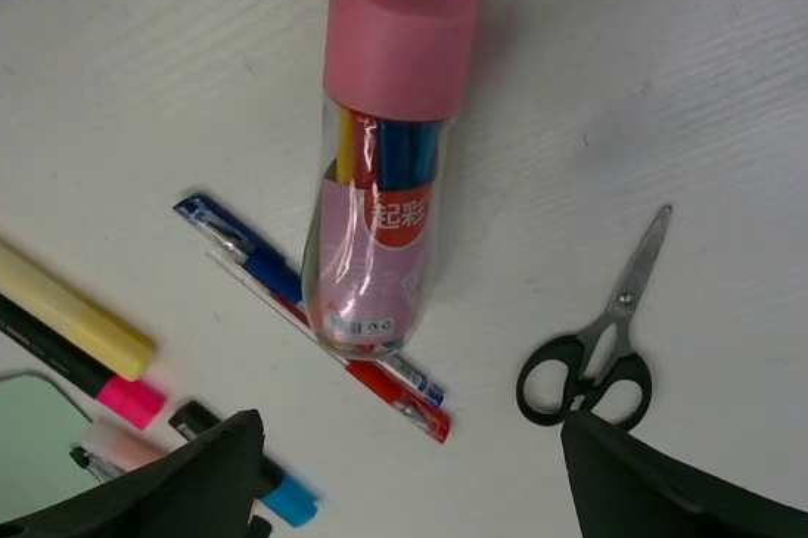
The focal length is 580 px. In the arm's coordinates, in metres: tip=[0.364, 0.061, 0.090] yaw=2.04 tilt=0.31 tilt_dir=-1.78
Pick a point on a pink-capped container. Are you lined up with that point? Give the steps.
Pink-capped container: pixel (400, 36)
Spot straight below the gripper: (475, 241)
Error right in the image ≈ -0.017 m
Error up in the image ≈ 0.081 m
Image right, in the arm's axes = (cos(yaw), sin(yaw)) = (cos(2.04), sin(2.04)) = (-0.452, 0.892)
Image up, in the arm's axes = (-sin(yaw), cos(yaw)) = (-0.892, -0.452)
Move = error right × image right + error up × image up = -0.017 × (-0.452, 0.892) + 0.081 × (-0.892, -0.452) = (-0.065, -0.052) m
Goal = tip + move = (0.364, 0.061) + (-0.065, -0.052) = (0.299, 0.009) m
Length of the move = √((-0.065)² + (-0.052)²) = 0.083 m
Lined up (within 0.02 m)? 0.083 ≥ 0.02, so no
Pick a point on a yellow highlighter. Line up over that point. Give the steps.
Yellow highlighter: pixel (124, 350)
Spot straight below the gripper: (475, 241)
Error right in the image ≈ -0.177 m
Error up in the image ≈ -0.075 m
Image right, in the arm's axes = (cos(yaw), sin(yaw)) = (cos(2.04), sin(2.04)) = (-0.452, 0.892)
Image up, in the arm's axes = (-sin(yaw), cos(yaw)) = (-0.892, -0.452)
Move = error right × image right + error up × image up = -0.177 × (-0.452, 0.892) + (-0.075) × (-0.892, -0.452) = (0.147, -0.124) m
Goal = tip + move = (0.364, 0.061) + (0.147, -0.124) = (0.511, -0.063) m
Length of the move = √(0.147² + (-0.124)²) = 0.192 m
Lined up already (within 0.02 m)? 0.192 ≥ 0.02, so no
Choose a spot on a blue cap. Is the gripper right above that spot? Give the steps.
Blue cap: pixel (291, 500)
Spot straight below the gripper: (475, 241)
Error right in the image ≈ -0.105 m
Error up in the image ≈ -0.187 m
Image right, in the arm's axes = (cos(yaw), sin(yaw)) = (cos(2.04), sin(2.04)) = (-0.452, 0.892)
Image up, in the arm's axes = (-sin(yaw), cos(yaw)) = (-0.892, -0.452)
Move = error right × image right + error up × image up = -0.105 × (-0.452, 0.892) + (-0.187) × (-0.892, -0.452) = (0.214, -0.009) m
Goal = tip + move = (0.364, 0.061) + (0.214, -0.009) = (0.578, 0.052) m
Length of the move = √(0.214² + (-0.009)²) = 0.214 m
Lined up (within 0.02 m)? 0.214 ≥ 0.02, so no
